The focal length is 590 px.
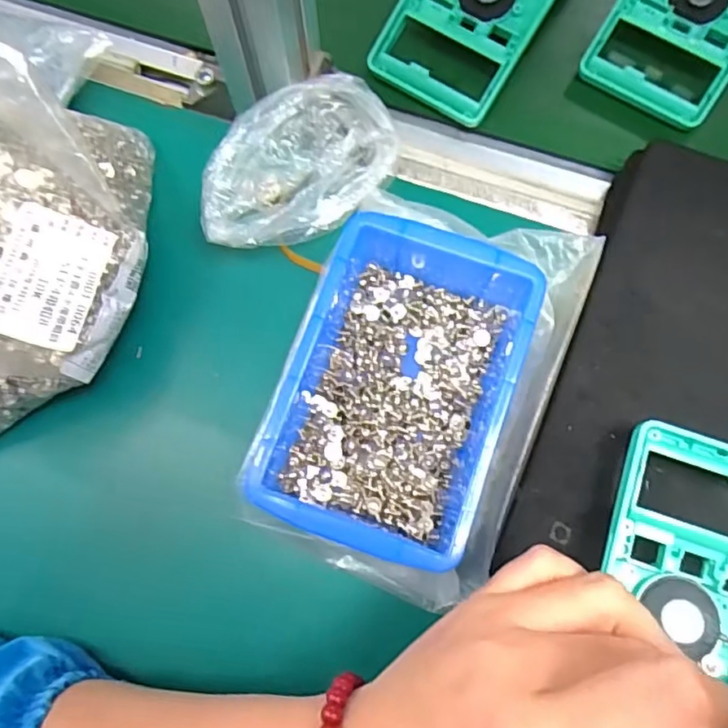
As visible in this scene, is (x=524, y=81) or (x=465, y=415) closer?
(x=465, y=415)

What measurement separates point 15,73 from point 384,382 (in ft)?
0.682

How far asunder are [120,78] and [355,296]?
0.205 m

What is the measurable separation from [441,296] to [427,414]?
63 millimetres

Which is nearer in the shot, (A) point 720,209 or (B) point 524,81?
(A) point 720,209

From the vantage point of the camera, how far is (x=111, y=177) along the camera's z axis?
28.9 centimetres

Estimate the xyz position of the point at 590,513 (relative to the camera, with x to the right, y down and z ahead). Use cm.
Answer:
(10.4, 6.9, 27.0)

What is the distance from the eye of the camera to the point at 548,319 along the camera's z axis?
306 mm

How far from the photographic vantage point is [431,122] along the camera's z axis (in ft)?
1.169

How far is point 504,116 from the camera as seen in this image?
1.182 feet

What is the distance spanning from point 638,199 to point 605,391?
106mm

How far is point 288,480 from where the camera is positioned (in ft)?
0.908

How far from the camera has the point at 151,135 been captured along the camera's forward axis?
0.348 m

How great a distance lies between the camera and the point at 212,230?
0.302 metres

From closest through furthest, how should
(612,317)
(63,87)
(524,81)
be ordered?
(612,317), (63,87), (524,81)

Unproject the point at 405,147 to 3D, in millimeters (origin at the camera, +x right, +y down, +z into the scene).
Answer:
(25, -128, 346)

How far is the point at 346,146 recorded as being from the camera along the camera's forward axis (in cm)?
30.8

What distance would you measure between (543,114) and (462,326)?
155 millimetres

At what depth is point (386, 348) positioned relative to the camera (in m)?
0.310

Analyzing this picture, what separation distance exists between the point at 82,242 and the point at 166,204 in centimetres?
8.4

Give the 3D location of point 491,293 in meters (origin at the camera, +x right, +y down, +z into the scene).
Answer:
(0.067, -0.037, 0.309)

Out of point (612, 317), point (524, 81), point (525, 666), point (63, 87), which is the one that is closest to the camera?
point (525, 666)

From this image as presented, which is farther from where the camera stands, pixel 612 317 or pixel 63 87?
pixel 63 87
